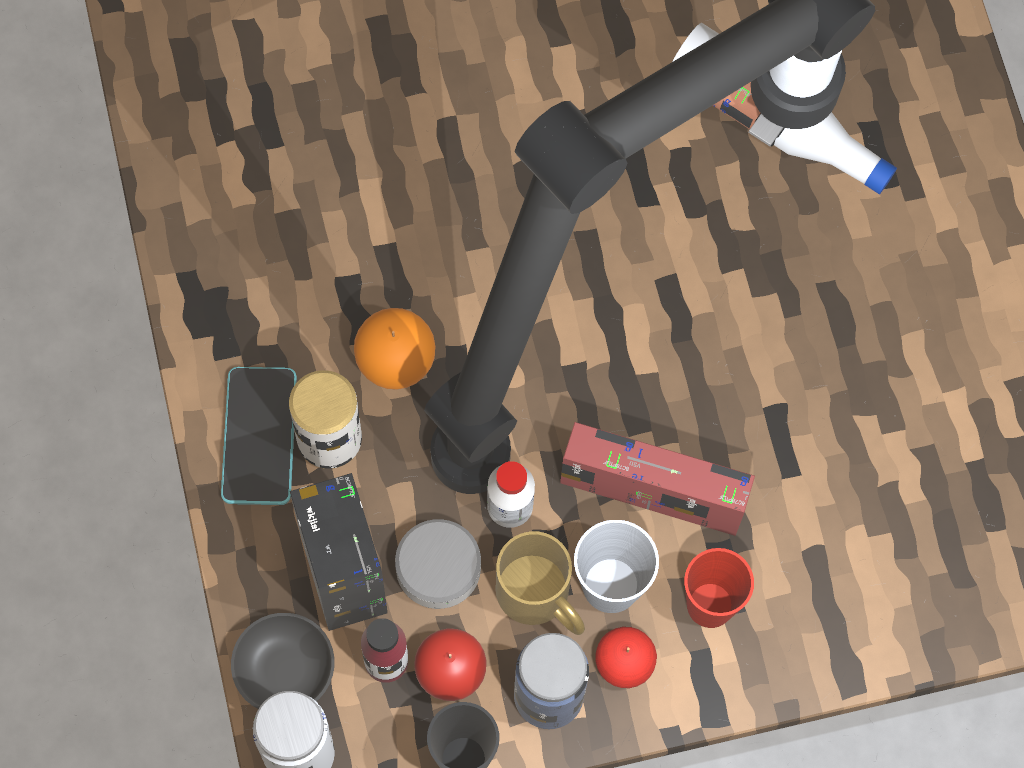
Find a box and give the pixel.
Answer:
(340,551)

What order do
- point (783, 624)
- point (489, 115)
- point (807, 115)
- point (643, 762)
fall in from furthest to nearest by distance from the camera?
point (643, 762), point (489, 115), point (783, 624), point (807, 115)

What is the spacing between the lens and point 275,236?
8.382 ft

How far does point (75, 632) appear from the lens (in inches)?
128.44

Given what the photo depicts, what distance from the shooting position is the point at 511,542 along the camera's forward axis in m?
2.36

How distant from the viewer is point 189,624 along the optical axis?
3.27m

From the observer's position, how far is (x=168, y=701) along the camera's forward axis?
10.610 feet

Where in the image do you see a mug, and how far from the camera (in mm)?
[536,581], 2434 mm

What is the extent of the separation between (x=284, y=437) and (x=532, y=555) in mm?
280

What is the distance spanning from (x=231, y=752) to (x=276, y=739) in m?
1.00

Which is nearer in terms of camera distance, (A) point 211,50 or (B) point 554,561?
(B) point 554,561

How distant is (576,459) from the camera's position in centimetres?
238.9

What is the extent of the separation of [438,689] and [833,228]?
65.3 centimetres

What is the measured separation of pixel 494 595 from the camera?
2.43 metres

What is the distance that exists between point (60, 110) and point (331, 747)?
147.8 cm

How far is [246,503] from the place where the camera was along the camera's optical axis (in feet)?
8.05

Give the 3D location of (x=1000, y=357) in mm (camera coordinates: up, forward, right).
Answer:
(27, 2524, 506)

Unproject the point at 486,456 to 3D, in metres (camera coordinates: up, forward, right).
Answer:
(-0.072, 2.420, -0.025)

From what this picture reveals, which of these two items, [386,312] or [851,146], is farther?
[386,312]
